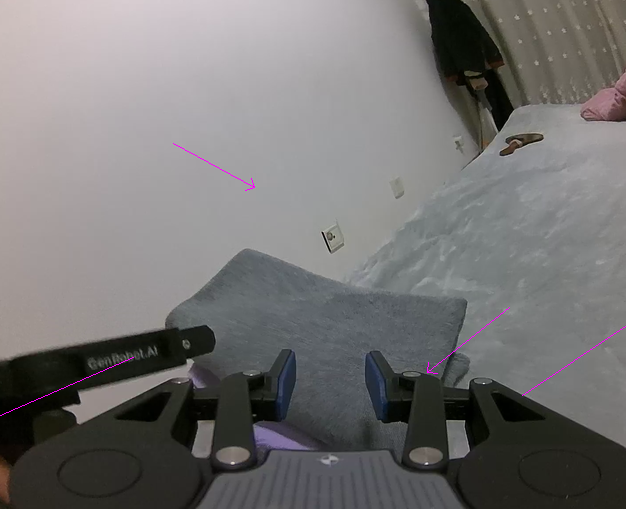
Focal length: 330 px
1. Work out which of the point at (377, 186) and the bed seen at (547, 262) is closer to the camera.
The bed seen at (547, 262)
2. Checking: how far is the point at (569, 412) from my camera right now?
0.15m
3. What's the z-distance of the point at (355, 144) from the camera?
1.45m
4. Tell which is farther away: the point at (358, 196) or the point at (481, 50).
The point at (481, 50)
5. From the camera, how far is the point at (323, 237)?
1.31m
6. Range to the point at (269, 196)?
1.17m
